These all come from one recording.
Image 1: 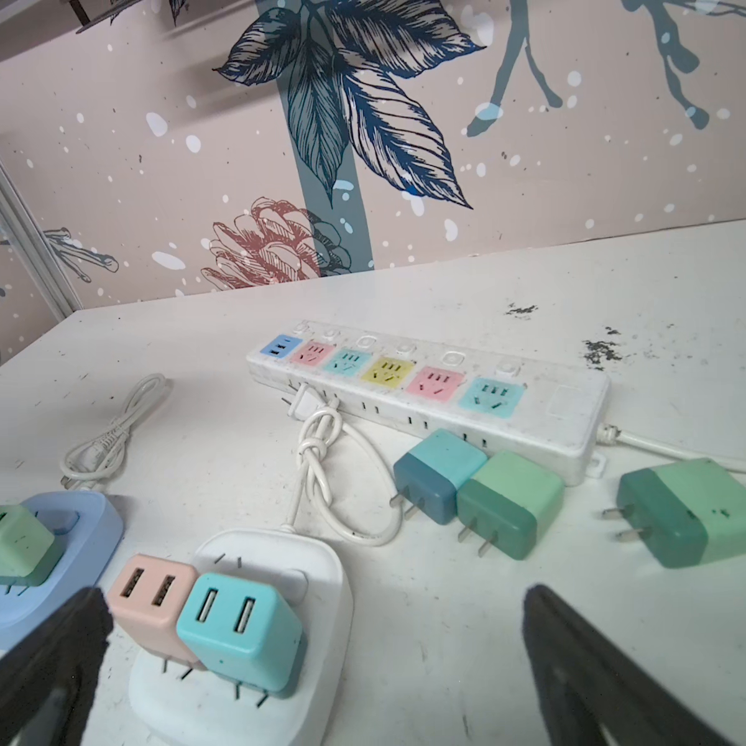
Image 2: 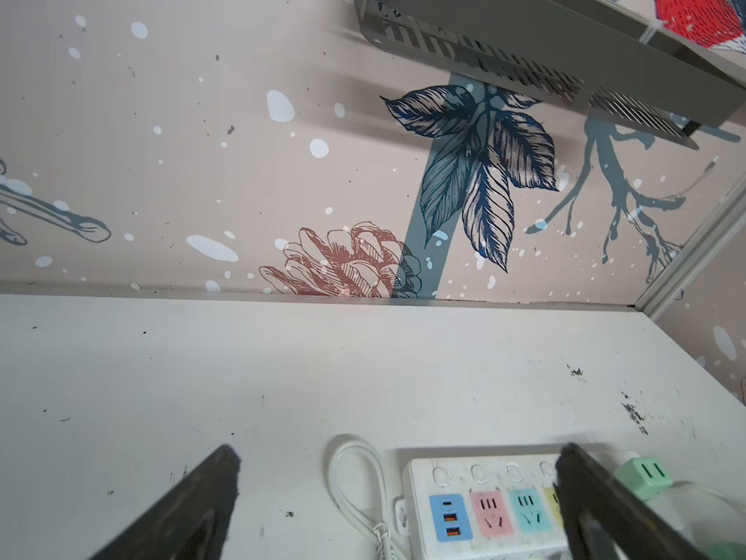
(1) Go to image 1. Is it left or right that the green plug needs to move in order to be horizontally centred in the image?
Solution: right
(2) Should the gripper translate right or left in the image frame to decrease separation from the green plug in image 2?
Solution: right
